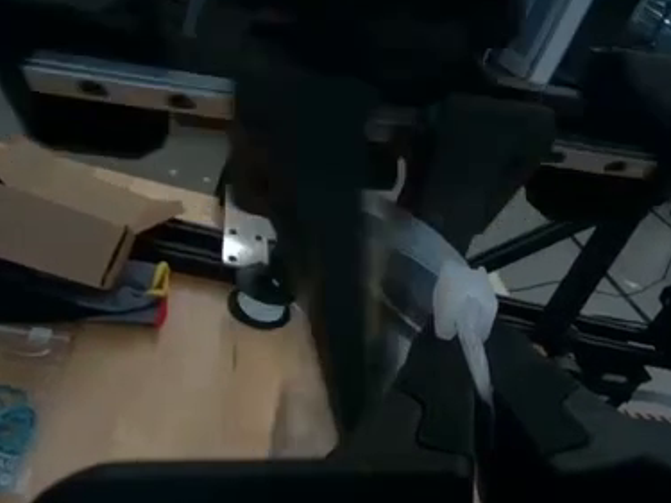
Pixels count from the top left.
Roughly how much farther back than the spot at pixel x=138, y=387 is the spot at pixel x=117, y=201 (metres)? Roughly is fine. Tell me briefly. 0.11m.
What is the distance between the camera and the spot at pixel x=208, y=269 (metres)? Roughly is fine. Tell me briefly. Close to 0.64m.
distance camera the spot at pixel x=426, y=409
Give it in metres. Roughly is fine. Tell me briefly. About 0.07m from the camera.
Guess how far the spot at pixel x=637, y=61 is from the lens. Give it in metres. Roughly is fine. Answer in a sentence. The camera is 0.14m from the spot at pixel x=637, y=61.
The spot at pixel x=136, y=289 — depth (metres)? Roughly is fine. Tell me briefly. Depth: 0.55m.
